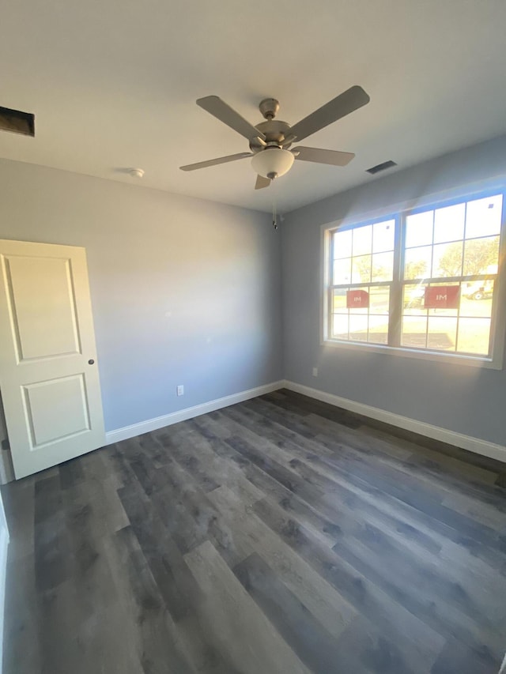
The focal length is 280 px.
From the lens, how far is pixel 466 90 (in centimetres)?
169

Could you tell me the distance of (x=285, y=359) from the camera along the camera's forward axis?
4.48 meters

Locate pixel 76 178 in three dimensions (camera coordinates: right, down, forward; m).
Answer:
(-1.64, -1.48, 2.56)

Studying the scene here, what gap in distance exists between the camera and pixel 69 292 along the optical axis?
8.32 ft

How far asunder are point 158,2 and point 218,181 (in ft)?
5.58

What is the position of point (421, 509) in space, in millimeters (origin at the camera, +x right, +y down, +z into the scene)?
(1184, 1214, 1940)

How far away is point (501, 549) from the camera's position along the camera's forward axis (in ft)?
5.30

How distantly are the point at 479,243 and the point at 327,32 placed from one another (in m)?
2.14

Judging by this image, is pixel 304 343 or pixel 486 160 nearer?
pixel 486 160

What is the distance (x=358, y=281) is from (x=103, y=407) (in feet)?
10.6

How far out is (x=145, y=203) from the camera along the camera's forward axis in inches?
116

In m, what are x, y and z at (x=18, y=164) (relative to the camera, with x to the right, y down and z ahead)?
(-1.96, -1.44, 2.30)

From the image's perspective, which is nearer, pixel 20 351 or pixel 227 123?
pixel 227 123

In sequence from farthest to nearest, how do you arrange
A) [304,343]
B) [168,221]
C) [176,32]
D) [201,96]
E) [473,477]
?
[304,343]
[168,221]
[473,477]
[201,96]
[176,32]

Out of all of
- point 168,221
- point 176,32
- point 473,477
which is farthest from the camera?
point 168,221

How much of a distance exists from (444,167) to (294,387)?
3.18 metres

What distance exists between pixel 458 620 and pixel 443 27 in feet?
9.10

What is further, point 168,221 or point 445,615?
point 168,221

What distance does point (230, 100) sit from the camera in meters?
1.72

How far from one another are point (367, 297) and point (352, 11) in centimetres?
252

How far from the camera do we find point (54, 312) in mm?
2471

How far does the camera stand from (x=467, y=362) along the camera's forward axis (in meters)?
2.56

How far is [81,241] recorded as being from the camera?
2.62 metres
